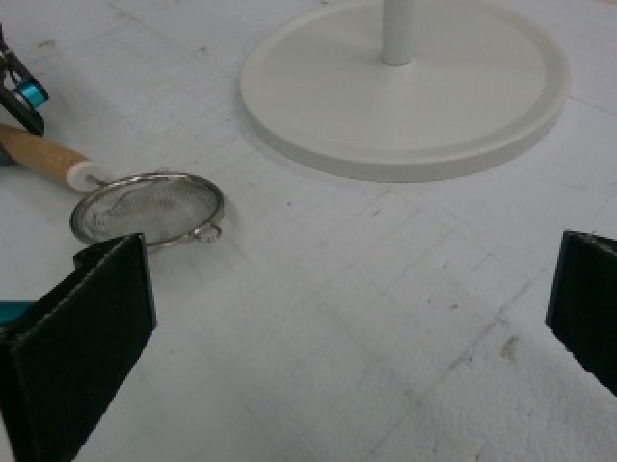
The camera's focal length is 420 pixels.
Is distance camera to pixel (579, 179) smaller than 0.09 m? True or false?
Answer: false
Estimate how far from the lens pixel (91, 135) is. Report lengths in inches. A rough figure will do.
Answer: 11 in
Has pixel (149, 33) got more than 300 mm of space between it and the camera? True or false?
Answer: true
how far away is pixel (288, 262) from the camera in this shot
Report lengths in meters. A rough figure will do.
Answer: 0.19 m
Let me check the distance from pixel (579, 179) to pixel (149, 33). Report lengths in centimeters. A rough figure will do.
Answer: 35 cm
